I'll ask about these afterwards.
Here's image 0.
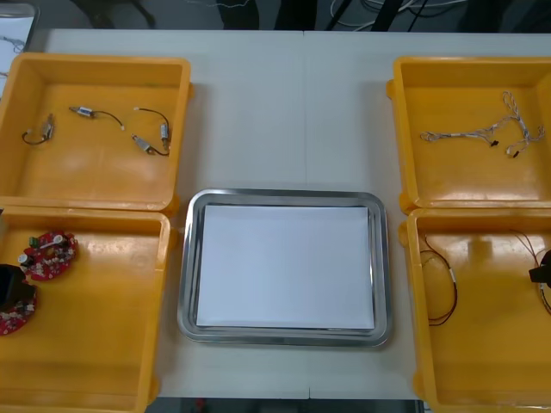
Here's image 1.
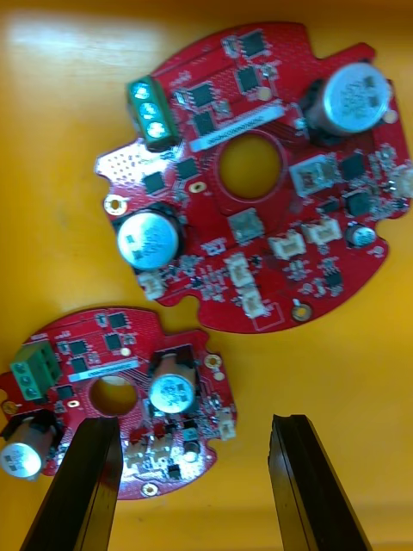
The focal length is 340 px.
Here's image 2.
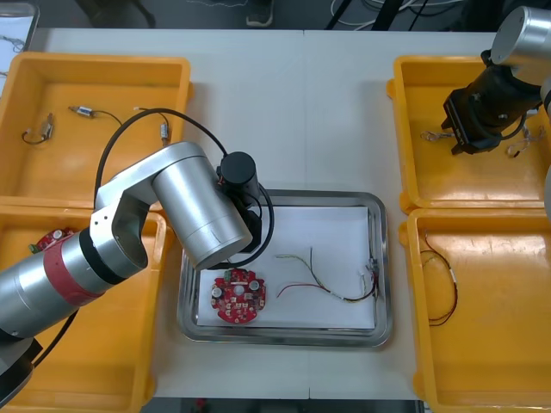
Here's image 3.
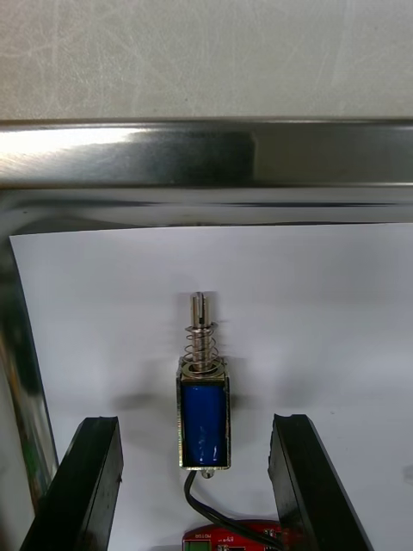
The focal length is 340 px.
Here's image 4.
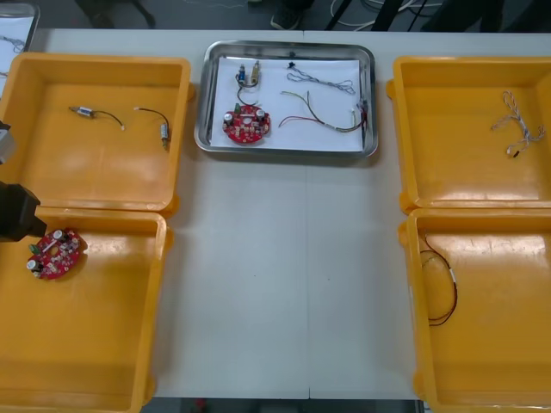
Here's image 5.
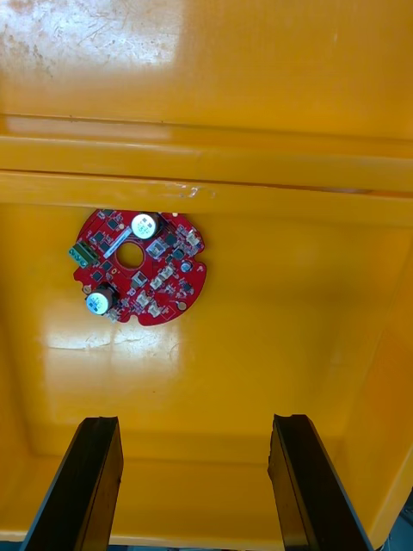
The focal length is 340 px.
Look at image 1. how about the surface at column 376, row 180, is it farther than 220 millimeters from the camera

no

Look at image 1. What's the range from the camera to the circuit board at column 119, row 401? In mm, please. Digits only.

141

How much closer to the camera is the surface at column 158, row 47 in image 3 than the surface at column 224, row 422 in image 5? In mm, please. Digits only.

225

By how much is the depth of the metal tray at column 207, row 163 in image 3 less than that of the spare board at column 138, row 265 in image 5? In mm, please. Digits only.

175

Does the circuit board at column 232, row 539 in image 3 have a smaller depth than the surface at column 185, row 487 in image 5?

yes

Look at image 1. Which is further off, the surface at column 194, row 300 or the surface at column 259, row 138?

surface at column 194, row 300

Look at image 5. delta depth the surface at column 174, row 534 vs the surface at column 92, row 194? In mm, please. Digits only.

119

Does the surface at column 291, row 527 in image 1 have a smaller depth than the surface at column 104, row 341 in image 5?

yes

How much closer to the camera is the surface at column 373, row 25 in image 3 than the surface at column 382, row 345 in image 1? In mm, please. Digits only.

55

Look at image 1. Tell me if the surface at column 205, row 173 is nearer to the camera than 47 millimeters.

no

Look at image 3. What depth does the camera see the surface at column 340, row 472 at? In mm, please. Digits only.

123

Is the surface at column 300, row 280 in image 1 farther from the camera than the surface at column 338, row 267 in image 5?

no

